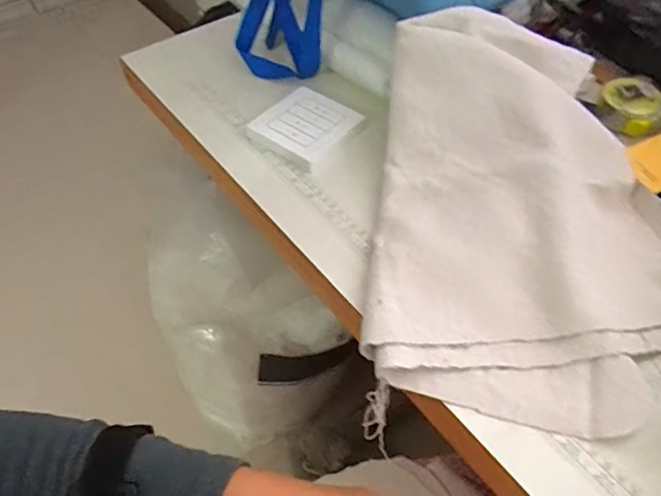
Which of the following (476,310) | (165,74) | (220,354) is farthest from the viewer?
(220,354)

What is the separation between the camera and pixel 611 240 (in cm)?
40.6

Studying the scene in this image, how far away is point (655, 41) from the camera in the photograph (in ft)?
1.776

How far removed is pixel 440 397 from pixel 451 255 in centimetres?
10.8

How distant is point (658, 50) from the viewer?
1.773 ft

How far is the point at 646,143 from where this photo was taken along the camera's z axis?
18.80 inches

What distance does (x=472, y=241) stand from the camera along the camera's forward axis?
41.1 cm

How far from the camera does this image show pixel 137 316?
80.25 inches

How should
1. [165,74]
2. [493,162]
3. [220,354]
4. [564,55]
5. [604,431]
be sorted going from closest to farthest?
[604,431] → [493,162] → [564,55] → [165,74] → [220,354]

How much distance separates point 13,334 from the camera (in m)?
1.842

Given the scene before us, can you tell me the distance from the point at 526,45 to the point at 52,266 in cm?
180.8

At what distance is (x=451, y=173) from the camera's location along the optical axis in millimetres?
443

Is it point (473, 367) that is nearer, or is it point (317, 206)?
point (473, 367)

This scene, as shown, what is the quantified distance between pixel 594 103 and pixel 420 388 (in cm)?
37.1

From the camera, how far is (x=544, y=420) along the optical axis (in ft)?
1.131

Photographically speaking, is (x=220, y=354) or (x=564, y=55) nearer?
(x=564, y=55)

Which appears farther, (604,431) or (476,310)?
(476,310)

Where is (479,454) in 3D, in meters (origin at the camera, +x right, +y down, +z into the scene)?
(0.098, 0.136, 0.348)

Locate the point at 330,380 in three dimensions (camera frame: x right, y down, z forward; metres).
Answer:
(0.000, 0.234, 0.945)

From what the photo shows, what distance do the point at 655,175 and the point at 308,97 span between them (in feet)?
1.078

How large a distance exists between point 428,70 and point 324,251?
18.1 centimetres

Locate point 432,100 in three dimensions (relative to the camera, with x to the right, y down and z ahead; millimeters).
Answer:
(88, -126, 453)

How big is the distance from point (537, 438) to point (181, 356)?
66.3 cm
